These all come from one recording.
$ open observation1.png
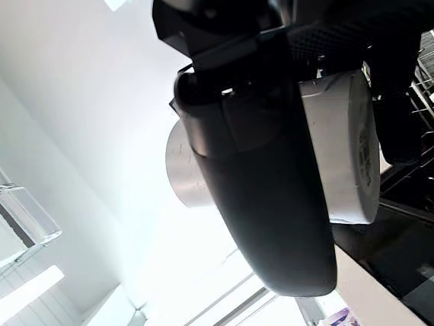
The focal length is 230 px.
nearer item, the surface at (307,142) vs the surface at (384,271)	surface at (307,142)
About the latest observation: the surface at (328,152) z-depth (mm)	75
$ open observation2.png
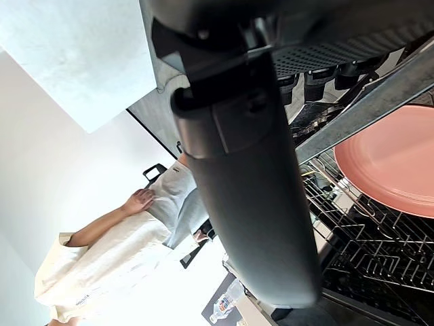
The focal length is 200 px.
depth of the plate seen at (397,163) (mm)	300
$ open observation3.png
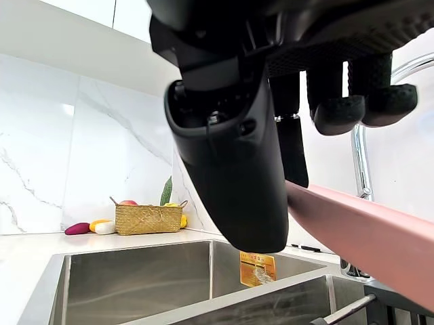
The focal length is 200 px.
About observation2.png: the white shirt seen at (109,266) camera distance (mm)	837
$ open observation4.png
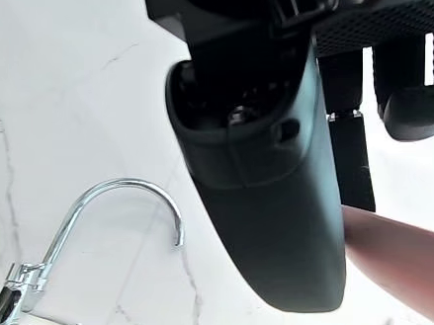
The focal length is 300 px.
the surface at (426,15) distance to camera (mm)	76
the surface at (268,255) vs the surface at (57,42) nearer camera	surface at (268,255)
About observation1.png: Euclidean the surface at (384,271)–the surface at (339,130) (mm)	259
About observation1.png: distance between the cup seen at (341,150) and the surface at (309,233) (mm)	32
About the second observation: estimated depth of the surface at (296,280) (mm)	62
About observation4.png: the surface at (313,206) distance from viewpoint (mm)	59
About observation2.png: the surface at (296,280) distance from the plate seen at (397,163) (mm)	337
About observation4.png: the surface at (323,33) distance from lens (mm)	71
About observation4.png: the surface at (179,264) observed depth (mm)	500
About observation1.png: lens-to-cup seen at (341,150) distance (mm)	73
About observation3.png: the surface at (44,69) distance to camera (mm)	904
